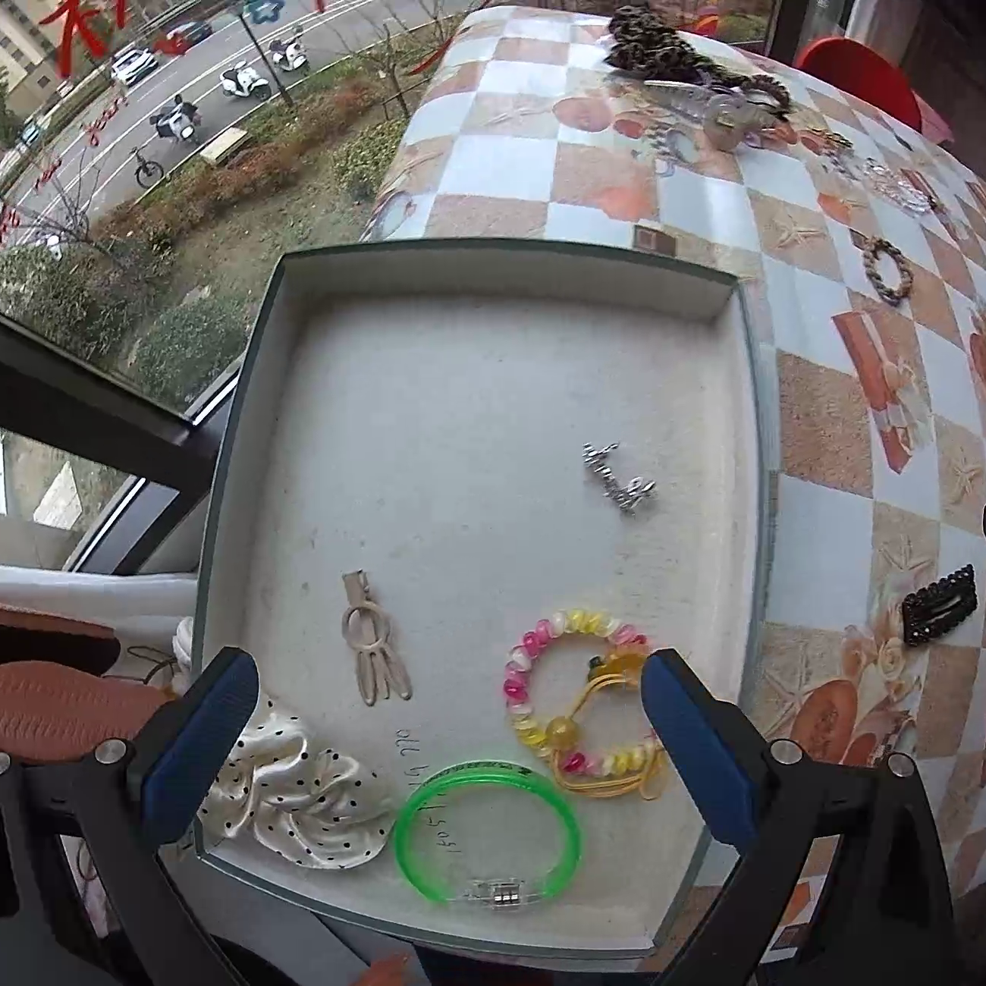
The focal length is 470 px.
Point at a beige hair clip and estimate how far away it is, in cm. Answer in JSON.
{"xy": [365, 624], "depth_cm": 19.1}
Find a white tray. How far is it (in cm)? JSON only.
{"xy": [425, 391], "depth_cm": 20.4}
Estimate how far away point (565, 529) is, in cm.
18.4
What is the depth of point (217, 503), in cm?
17.9
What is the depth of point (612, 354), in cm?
19.3
